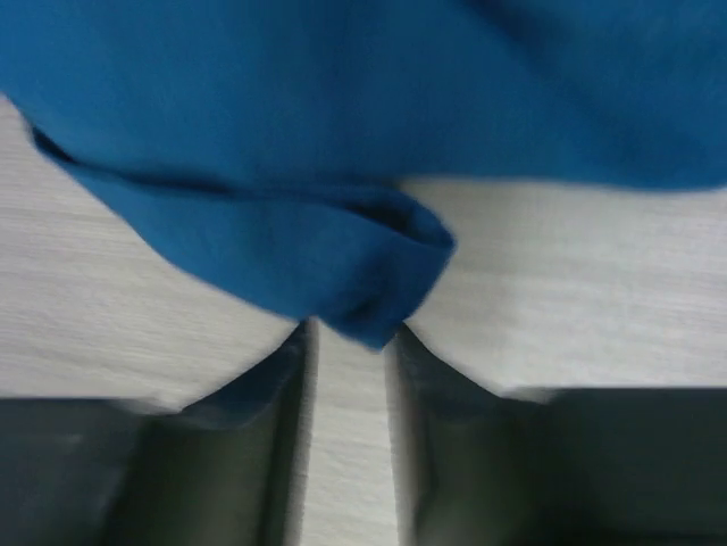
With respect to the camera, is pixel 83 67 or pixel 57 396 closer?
pixel 83 67

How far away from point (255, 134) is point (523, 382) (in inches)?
5.00

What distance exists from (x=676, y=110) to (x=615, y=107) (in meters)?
0.016

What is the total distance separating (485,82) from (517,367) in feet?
0.324

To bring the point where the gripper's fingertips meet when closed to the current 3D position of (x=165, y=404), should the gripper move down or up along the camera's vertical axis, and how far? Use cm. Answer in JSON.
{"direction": "down", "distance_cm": 3.9}

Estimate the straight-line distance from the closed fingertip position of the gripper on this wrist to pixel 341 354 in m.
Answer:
0.028

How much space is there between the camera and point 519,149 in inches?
5.06

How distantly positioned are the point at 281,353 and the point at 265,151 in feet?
0.210

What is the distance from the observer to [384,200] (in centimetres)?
14.0

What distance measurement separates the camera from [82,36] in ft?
0.419

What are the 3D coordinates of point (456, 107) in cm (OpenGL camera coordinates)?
(2.6, 4.8, -12.6)

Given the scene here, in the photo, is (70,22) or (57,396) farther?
(57,396)

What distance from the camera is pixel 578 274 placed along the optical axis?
14.9cm

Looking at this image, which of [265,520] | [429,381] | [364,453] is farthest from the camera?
[364,453]

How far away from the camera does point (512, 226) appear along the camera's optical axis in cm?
14.8

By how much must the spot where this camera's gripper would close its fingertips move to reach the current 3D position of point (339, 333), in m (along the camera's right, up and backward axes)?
(-0.006, -0.004, -0.021)

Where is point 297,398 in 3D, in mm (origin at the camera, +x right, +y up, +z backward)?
(-14, -25, -92)

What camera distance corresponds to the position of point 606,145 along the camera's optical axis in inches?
4.90

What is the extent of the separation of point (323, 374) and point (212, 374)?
48 mm

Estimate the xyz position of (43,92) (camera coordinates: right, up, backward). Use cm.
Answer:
(-9.9, 5.6, -13.6)

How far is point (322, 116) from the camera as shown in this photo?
133mm

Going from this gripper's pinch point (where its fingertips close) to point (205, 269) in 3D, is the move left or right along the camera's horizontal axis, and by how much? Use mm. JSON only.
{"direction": "left", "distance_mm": 52}

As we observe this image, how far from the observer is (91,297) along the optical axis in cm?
18.6

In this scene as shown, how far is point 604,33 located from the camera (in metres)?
0.114

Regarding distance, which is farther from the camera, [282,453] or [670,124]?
[670,124]

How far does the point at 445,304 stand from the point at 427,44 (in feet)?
0.275

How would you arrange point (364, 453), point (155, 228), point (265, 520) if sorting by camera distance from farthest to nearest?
point (364, 453) → point (155, 228) → point (265, 520)
